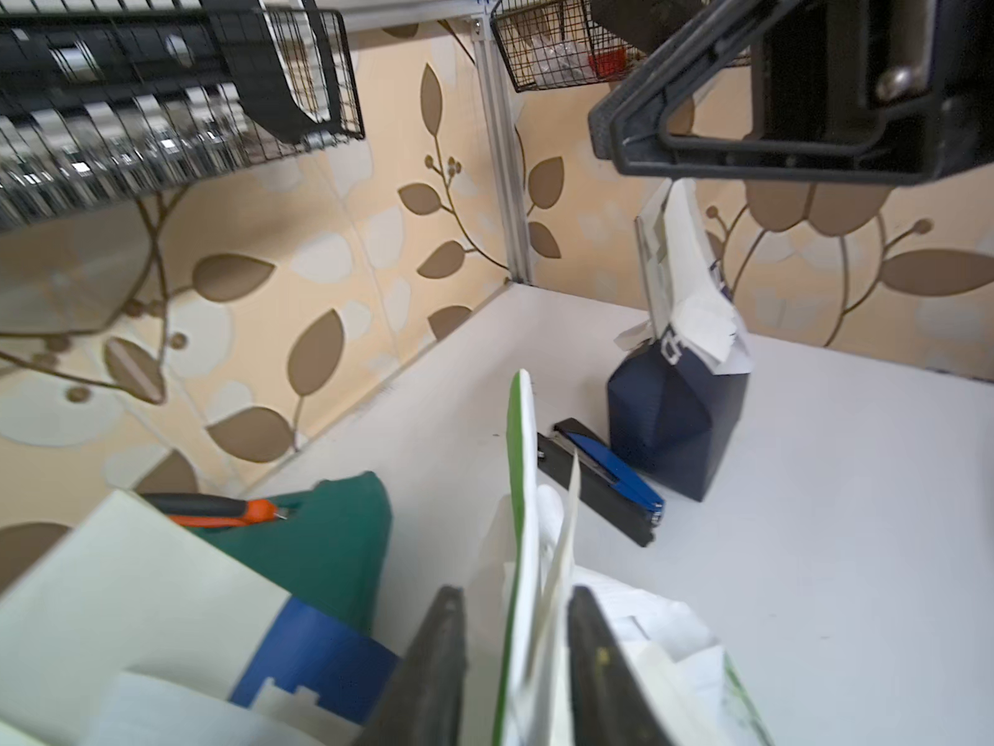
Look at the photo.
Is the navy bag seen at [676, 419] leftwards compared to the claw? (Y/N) N
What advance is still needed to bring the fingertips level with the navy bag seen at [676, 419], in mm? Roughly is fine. 230 mm
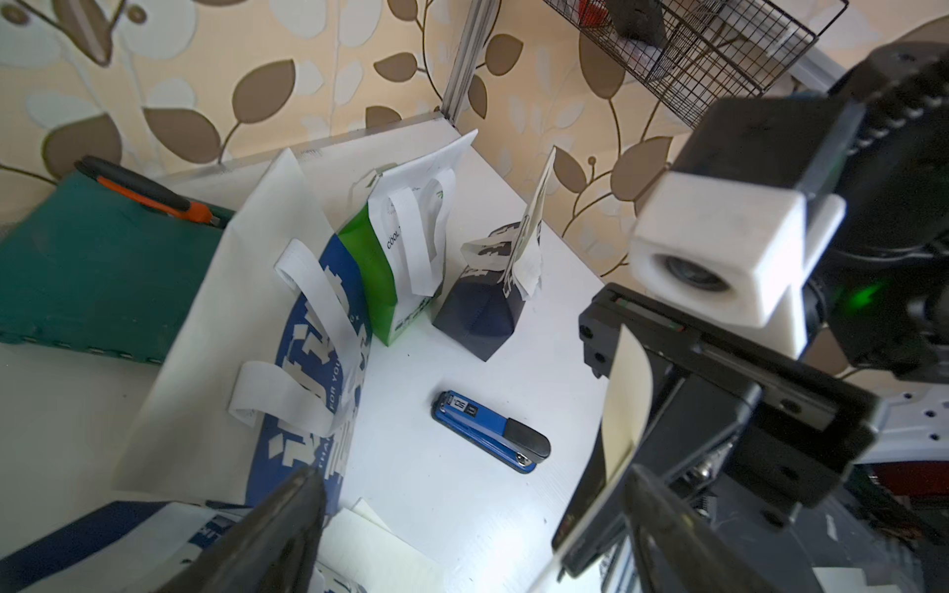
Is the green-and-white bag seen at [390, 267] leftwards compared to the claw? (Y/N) Y
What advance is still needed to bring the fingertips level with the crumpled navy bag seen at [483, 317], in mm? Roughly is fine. 314 mm
